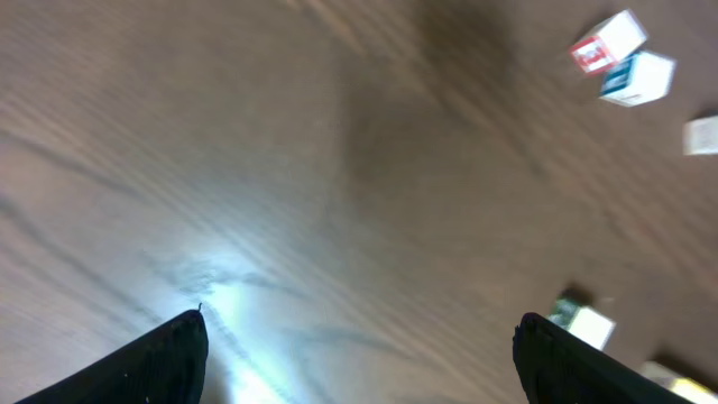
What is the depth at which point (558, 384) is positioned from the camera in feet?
0.25

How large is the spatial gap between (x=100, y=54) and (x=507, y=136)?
0.31 m

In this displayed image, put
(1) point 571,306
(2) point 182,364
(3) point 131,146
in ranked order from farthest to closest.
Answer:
(1) point 571,306, (3) point 131,146, (2) point 182,364

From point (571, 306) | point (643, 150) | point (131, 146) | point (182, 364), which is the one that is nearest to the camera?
point (182, 364)

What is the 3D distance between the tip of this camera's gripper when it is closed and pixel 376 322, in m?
0.20

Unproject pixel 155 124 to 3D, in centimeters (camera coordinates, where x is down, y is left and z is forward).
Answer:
(-5.7, 15.0, 26.3)

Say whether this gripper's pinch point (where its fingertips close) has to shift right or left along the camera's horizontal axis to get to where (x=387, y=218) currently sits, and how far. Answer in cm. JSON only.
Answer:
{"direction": "right", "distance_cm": 2.1}

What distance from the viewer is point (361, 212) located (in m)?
0.28

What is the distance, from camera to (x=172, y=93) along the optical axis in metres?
0.26

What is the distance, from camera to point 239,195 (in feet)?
0.89

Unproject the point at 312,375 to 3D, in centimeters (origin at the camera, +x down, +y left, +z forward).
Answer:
(13.6, 3.9, 28.5)

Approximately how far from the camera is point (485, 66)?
11.54 inches

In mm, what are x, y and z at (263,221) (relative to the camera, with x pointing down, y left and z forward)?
(14, 75, 275)

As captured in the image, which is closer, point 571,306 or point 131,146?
point 131,146

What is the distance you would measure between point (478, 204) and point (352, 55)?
0.507 ft

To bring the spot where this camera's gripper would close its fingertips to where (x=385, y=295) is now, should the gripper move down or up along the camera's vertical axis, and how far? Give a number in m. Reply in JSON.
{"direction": "down", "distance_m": 0.040}

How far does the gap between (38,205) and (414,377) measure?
1.011 feet

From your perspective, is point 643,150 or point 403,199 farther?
point 643,150

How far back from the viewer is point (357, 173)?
0.929 feet

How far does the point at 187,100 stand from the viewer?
0.870ft

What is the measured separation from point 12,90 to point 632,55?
456mm

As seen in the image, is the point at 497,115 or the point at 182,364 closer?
the point at 182,364

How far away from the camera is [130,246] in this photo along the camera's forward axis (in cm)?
26.4

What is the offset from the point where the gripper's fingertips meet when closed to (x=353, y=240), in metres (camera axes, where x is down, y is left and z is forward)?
(-0.004, 0.006, 0.190)

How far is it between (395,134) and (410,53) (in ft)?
0.21

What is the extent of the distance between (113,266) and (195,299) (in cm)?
6.3

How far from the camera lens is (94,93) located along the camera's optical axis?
25.7 cm
